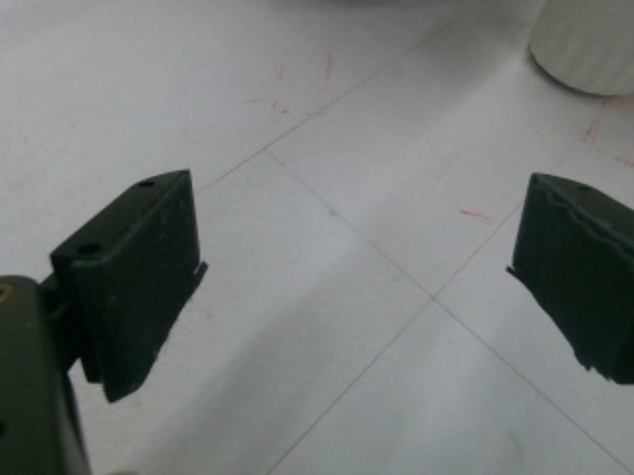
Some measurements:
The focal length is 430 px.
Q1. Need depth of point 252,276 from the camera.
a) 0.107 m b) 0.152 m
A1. b

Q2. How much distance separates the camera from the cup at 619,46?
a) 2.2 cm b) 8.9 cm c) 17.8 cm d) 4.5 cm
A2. c

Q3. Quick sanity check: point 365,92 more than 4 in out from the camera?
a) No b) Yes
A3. b

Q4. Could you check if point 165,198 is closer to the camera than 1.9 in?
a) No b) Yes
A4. a

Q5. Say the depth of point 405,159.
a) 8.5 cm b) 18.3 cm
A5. b

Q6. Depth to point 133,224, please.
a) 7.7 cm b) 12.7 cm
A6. a

